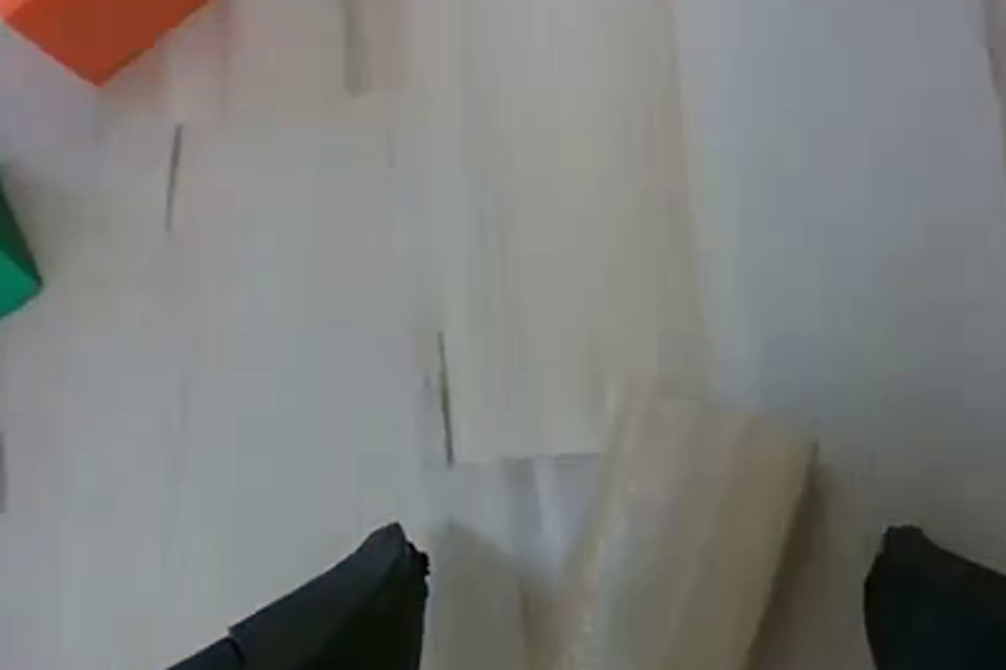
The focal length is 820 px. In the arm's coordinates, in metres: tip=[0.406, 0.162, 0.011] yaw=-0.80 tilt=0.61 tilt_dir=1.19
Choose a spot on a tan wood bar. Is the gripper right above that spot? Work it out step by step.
Tan wood bar: pixel (666, 630)
Going straight down, the gripper lands at: (641, 573)
Offset right in the image ≈ 0.006 m
Offset up in the image ≈ -0.007 m
Image right, in the arm's axes = (cos(yaw), sin(yaw)) = (cos(-0.80), sin(-0.80)) = (0.697, -0.717)
Image up, in the arm's axes = (-sin(yaw), cos(yaw)) = (0.717, 0.697)
Move = offset right × image right + offset up × image up = 0.006 × (0.697, -0.717) + (-0.007) × (0.717, 0.697) = (-0.001, -0.009) m
Target = tip + move = (0.406, 0.162) + (-0.001, -0.009) = (0.405, 0.153) m
Length of the move = √((-0.001)² + (-0.009)²) = 0.009 m
Lined up (within 0.02 m)? 0.009 < 0.02, so yes
